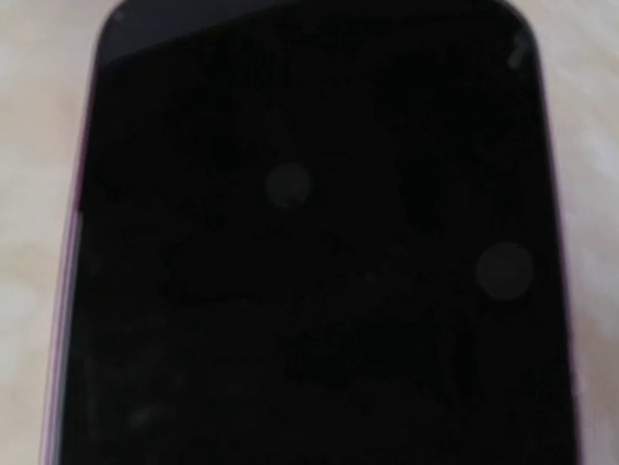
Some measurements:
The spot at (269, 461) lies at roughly 10 cm from the camera.
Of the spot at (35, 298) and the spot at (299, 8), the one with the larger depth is the spot at (35, 298).
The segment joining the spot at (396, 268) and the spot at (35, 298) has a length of 12 cm.
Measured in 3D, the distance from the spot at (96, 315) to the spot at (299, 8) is 6 cm.
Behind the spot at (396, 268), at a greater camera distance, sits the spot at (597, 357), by 10 cm.
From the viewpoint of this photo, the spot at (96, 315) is 10 cm away.
